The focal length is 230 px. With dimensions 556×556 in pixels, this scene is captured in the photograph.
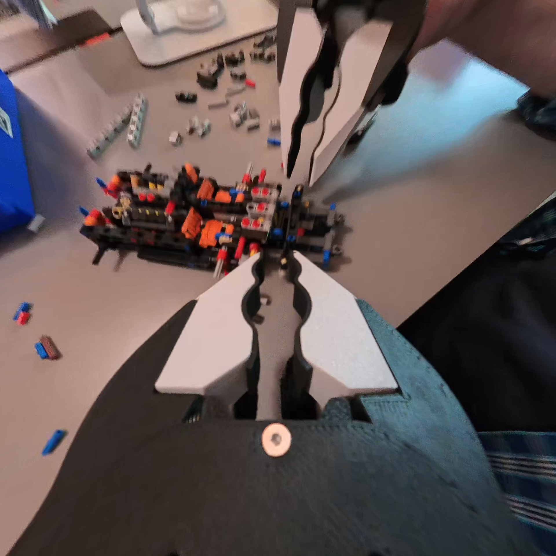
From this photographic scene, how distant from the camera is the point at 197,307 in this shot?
0.295 feet

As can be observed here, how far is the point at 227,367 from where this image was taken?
68 millimetres

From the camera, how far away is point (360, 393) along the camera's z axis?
0.062 meters

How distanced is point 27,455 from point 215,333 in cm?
20.5

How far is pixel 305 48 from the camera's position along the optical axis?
0.534 ft

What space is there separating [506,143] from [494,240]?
0.419 ft

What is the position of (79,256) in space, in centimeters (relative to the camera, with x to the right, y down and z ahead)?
(-18.8, -2.0, 22.1)

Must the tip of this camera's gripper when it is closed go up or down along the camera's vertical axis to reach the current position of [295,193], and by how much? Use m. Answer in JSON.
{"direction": "up", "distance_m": 0.056}

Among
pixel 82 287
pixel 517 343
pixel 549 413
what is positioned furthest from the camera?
pixel 82 287

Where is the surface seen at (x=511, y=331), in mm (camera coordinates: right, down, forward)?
(169, 39, 168)

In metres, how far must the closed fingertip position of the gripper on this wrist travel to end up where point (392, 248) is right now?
0.119

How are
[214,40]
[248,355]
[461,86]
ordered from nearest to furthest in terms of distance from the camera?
[248,355], [461,86], [214,40]

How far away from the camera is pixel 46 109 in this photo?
0.997 feet

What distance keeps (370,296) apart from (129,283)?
0.692 ft

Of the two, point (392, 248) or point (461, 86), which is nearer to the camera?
point (392, 248)

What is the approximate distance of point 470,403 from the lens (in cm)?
17.0

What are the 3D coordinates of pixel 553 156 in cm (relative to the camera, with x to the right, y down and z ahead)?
(28.2, -12.4, 23.9)

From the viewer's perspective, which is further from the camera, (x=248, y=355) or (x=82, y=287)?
(x=82, y=287)

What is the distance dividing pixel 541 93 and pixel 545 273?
0.625 ft

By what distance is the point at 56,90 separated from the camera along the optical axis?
1.043 ft

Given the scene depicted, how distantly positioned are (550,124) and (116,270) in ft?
1.491

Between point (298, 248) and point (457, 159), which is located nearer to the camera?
point (298, 248)

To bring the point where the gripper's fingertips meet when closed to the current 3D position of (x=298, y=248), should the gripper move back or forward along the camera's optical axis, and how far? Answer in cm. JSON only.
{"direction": "forward", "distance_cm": 4.5}

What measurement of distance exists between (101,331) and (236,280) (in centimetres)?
16.1

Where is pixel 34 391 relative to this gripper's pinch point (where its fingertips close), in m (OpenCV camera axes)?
(-0.186, 0.103, 0.027)

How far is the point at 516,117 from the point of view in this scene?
0.861ft

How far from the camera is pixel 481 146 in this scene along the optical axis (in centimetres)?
24.9
